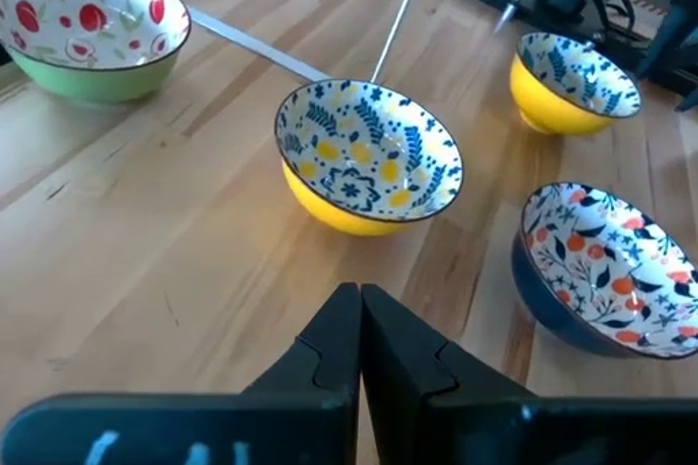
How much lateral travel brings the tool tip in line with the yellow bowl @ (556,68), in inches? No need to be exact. right: 9in
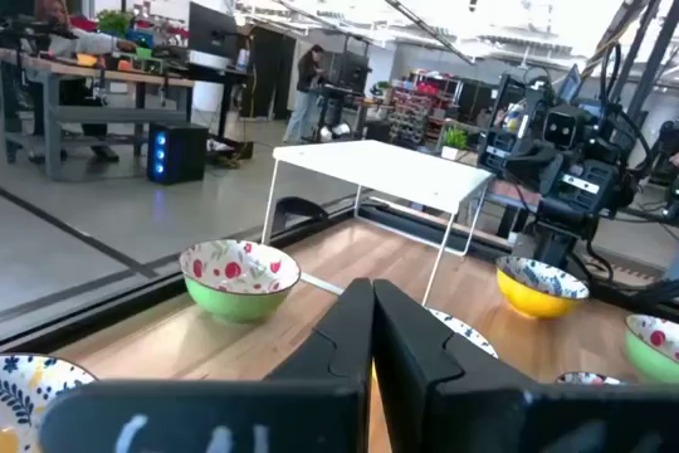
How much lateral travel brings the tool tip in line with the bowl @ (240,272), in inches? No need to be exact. left: 5in
